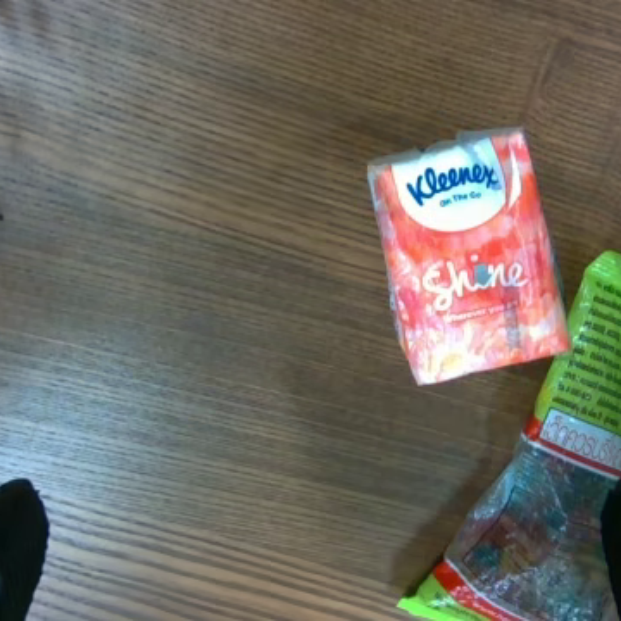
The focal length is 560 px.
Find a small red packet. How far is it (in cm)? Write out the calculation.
Position in the image: (476, 304)
Opposite edges: (440, 144), (492, 367)
Apparent size = sqrt((492 - 440)^2 + (367 - 144)^2) = 229 px
Real size: about 7.4 cm
Depth = focal length * real size / apparent size = 560 * 7.4 / 229 = 18.1 cm
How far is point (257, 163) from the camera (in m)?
0.200
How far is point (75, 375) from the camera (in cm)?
21.6
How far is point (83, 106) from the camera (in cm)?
19.5
